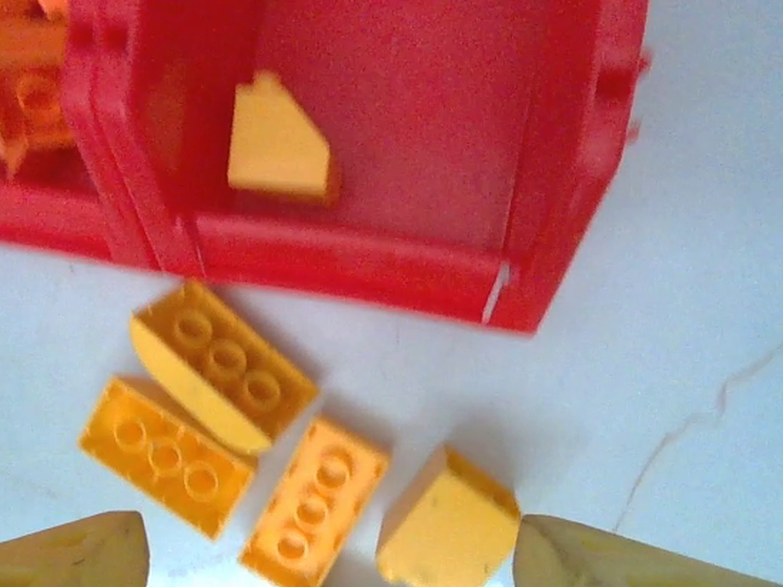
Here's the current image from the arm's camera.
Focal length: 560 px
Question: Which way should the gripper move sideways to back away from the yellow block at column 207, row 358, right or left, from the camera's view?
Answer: Right.

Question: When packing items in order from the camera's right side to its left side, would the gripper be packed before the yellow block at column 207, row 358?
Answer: Yes.

